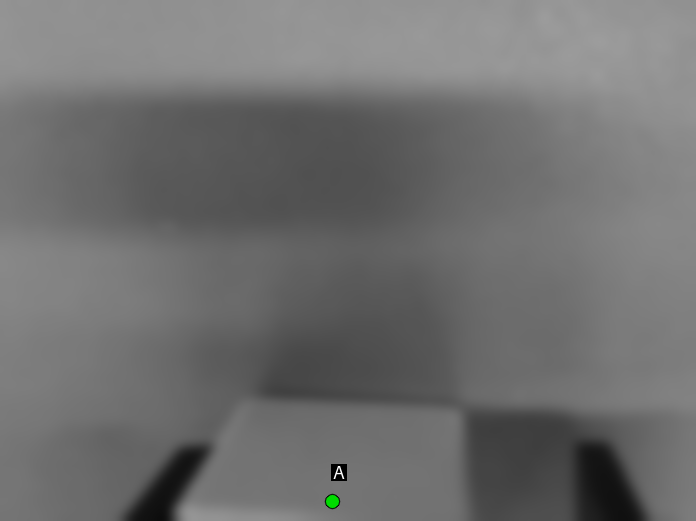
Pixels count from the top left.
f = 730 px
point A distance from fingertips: 0.046 meters
